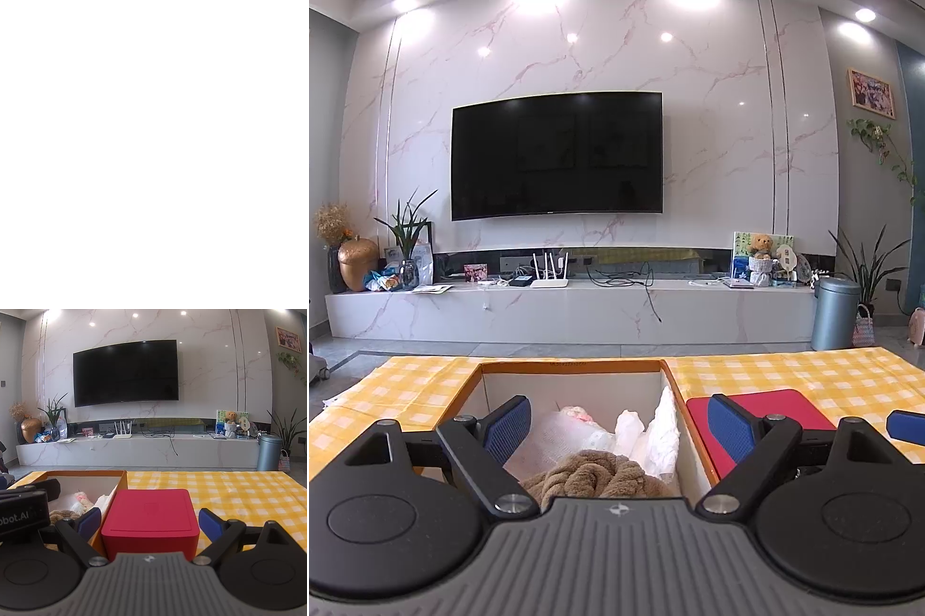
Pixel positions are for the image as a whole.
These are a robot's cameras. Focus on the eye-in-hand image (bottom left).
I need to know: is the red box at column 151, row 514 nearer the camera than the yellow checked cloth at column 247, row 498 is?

Yep

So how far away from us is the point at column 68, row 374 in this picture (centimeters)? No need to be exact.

172 cm

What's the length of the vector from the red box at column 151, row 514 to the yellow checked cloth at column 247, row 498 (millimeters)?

337 mm

